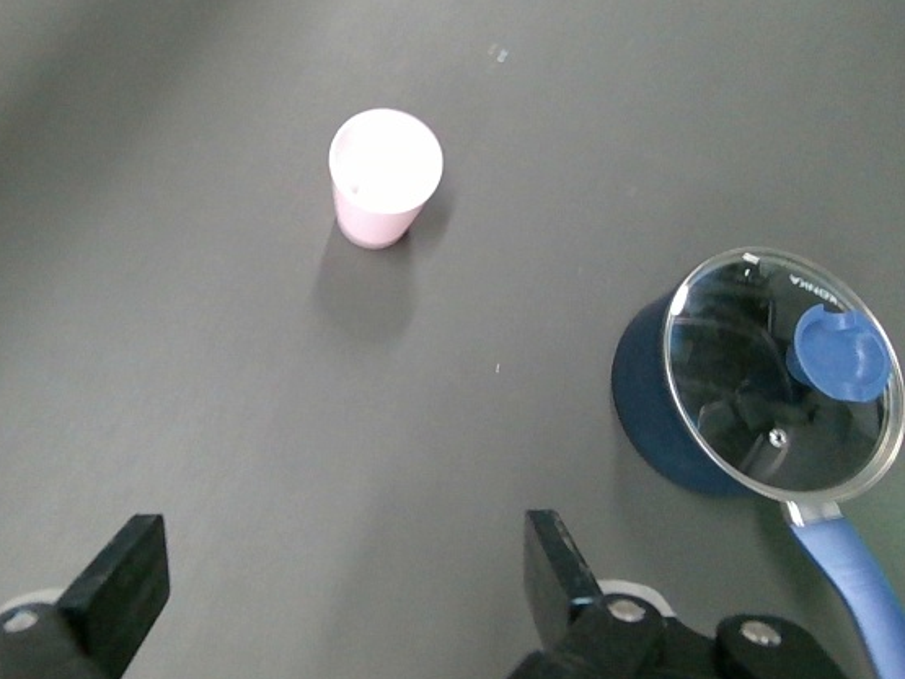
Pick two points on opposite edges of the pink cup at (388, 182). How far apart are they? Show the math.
Actual size ≈ 7.4 cm
Edge pixels: (332, 142), (421, 206)
Apparent size = √((421 - 332)² + (206 - 142)²) = 110 px
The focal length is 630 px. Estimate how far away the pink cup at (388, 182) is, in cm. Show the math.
Depth = focal length · actual size / apparent size = 630 · 7.4 / 110 = 42.4 cm
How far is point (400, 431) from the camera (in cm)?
45.3
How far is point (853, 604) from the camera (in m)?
0.363
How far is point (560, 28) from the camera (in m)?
0.579
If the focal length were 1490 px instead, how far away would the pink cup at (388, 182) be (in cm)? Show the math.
Depth = focal length · actual size / apparent size = 1490 · 7.4 / 110 = 100.2 cm
